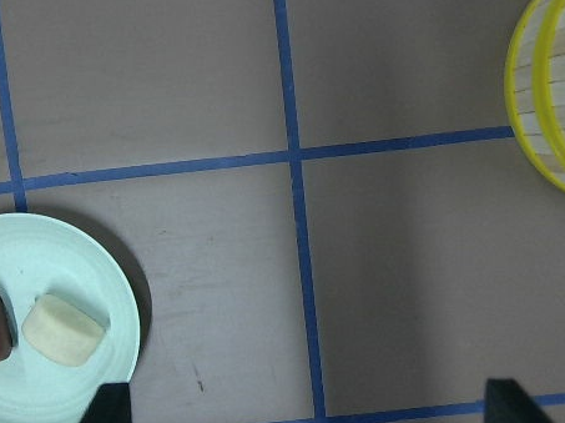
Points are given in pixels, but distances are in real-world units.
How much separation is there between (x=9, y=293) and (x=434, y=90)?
408 millimetres

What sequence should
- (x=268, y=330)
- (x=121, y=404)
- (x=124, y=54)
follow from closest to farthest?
1. (x=121, y=404)
2. (x=124, y=54)
3. (x=268, y=330)

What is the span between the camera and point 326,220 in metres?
0.502

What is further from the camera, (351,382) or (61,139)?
(351,382)

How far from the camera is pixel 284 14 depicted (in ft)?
1.572

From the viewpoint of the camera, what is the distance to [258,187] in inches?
19.58

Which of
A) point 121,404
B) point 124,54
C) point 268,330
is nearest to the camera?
point 121,404

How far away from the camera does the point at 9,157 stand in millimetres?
490

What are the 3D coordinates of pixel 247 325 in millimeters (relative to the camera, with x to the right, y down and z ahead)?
(-31, 100, 513)

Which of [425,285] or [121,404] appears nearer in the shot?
[121,404]

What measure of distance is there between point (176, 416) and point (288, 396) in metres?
0.102

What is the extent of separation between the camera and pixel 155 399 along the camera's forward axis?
1.707ft

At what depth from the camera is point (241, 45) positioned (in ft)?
1.580

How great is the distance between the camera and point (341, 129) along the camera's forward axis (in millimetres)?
492

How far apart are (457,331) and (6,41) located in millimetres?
462

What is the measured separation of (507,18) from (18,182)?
43.9 centimetres

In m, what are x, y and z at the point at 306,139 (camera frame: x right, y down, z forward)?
(0.020, -0.062, 0.493)

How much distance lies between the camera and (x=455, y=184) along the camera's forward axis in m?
0.500

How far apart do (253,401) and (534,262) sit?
0.274m

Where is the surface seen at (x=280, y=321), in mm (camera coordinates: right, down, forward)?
(-2, 96, 513)

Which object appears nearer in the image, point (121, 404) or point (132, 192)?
point (121, 404)

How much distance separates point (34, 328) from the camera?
470 mm

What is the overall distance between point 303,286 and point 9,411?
28.4 cm
